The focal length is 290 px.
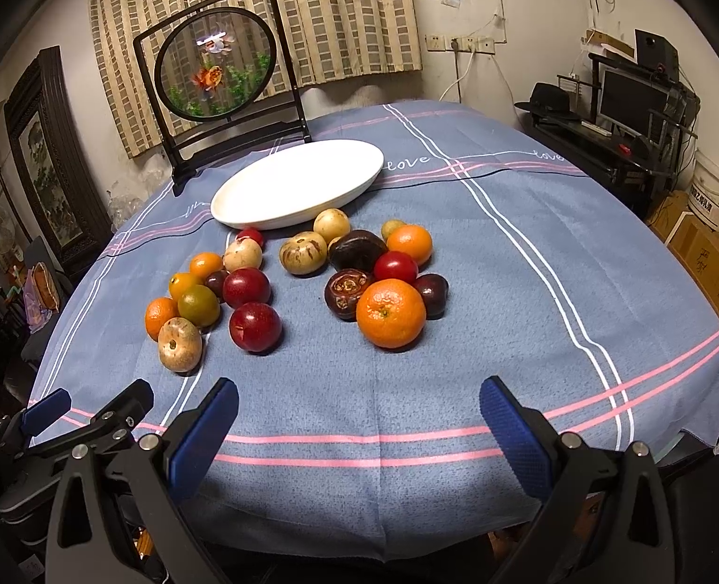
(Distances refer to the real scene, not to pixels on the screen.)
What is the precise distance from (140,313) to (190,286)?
0.364 feet

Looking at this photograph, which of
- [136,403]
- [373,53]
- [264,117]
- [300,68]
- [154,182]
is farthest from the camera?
[154,182]

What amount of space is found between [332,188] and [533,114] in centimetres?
123.5

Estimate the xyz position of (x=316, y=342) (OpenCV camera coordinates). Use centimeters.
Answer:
(-3.2, 3.8, 21.2)

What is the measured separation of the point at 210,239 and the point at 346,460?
1.115 feet

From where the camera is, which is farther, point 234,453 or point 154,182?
point 154,182

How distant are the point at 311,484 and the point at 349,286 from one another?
14.2 cm

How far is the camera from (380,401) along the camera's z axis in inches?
6.37

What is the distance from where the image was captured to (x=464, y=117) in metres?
0.542

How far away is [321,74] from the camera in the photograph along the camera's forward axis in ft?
3.062

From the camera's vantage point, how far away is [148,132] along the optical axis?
3.035ft

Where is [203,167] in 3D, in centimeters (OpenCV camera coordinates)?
(-41.7, -33.4, 64.1)

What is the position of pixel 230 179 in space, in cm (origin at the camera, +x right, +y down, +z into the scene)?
(-21.6, -19.0, 42.5)

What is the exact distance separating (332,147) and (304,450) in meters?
0.459

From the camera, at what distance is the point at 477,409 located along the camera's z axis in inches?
5.76

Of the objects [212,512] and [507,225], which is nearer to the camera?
[212,512]

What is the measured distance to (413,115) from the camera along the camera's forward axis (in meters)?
0.585

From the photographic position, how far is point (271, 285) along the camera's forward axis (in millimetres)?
269

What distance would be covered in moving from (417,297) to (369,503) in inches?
4.98

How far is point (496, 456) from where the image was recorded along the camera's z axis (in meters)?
0.123

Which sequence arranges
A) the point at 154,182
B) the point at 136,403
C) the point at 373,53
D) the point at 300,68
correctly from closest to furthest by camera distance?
the point at 136,403
the point at 373,53
the point at 300,68
the point at 154,182

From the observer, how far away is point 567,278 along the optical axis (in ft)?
0.674
